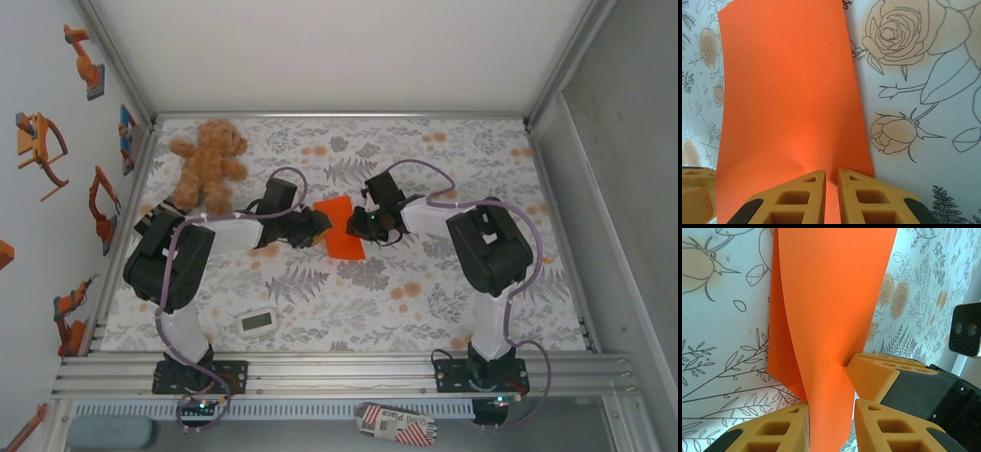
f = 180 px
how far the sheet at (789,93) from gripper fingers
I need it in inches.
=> 2.0
